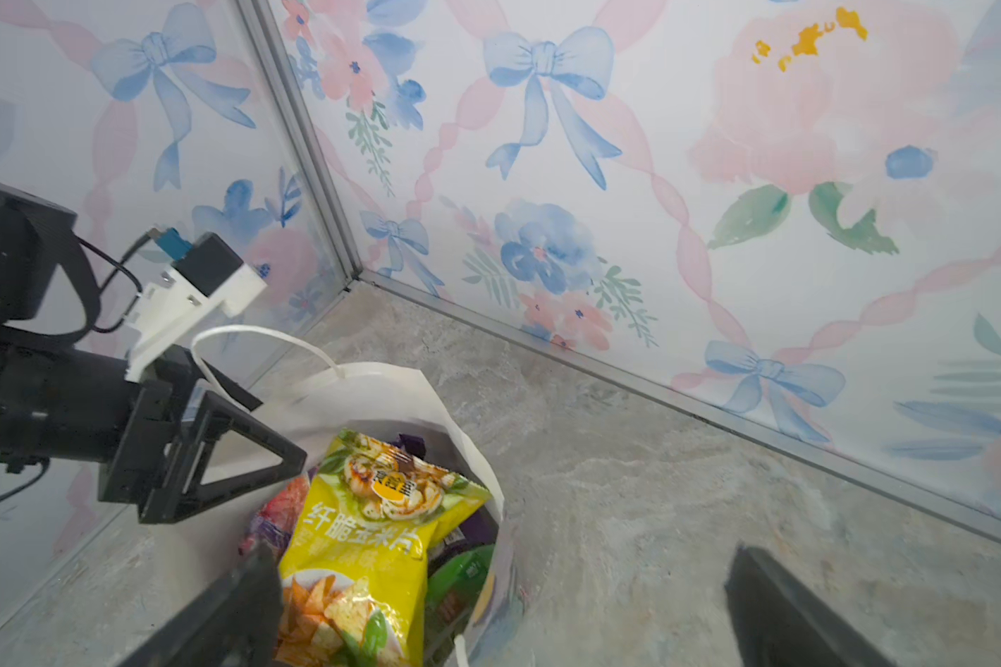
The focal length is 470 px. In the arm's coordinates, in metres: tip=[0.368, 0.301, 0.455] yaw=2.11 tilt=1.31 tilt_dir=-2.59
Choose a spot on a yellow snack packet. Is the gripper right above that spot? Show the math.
Yellow snack packet: pixel (385, 503)
Going straight down, the gripper lands: below the image
Gap right in the image: about -0.098 m
Gap up in the image: about 0.125 m
Image right, in the arm's axes = (cos(yaw), sin(yaw)) = (cos(2.11), sin(2.11)) = (-0.513, 0.858)
Image up, in the arm's axes = (-sin(yaw), cos(yaw)) = (-0.858, -0.513)
Move = gap right * image right + gap up * image up = -0.098 * (-0.513, 0.858) + 0.125 * (-0.858, -0.513) = (-0.057, -0.148) m
Goal = tip + move = (0.368, 0.301) + (-0.057, -0.148) = (0.311, 0.153) m
Length of the move = sqrt((-0.057)^2 + (-0.148)^2) = 0.159 m
Lined up (within 0.02 m)? 0.159 >= 0.02, so no
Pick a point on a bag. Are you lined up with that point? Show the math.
Bag: pixel (381, 400)
Going straight down, the gripper lands: below the image
Gap right in the image: about -0.113 m
Gap up in the image: about 0.202 m
Image right, in the arm's axes = (cos(yaw), sin(yaw)) = (cos(2.11), sin(2.11)) = (-0.513, 0.858)
Image up, in the arm's axes = (-sin(yaw), cos(yaw)) = (-0.858, -0.513)
Move = gap right * image right + gap up * image up = -0.113 * (-0.513, 0.858) + 0.202 * (-0.858, -0.513) = (-0.115, -0.201) m
Goal = tip + move = (0.368, 0.301) + (-0.115, -0.201) = (0.253, 0.100) m
Length of the move = sqrt((-0.115)^2 + (-0.201)^2) = 0.232 m
Lined up (within 0.02 m)? 0.232 >= 0.02, so no
